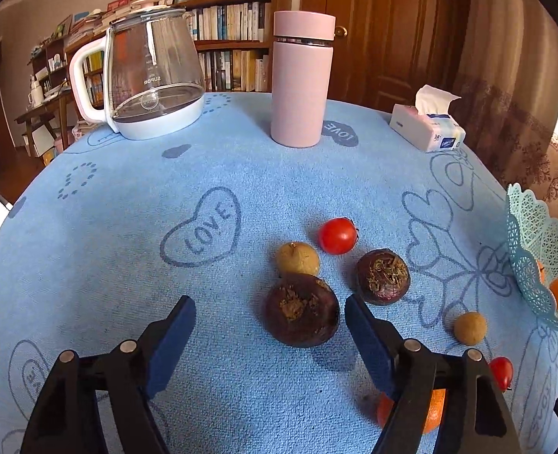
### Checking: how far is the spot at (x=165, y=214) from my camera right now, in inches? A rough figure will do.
It's roughly 7 inches from the lens.

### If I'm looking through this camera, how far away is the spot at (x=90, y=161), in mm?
Around 222 millimetres.

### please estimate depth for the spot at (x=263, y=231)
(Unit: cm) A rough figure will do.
18 centimetres or so.

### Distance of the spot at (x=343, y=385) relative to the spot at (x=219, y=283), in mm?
Roughly 99 millimetres.

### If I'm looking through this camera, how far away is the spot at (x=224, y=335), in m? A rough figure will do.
I'd estimate 0.12 metres.

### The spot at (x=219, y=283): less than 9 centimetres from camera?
No.

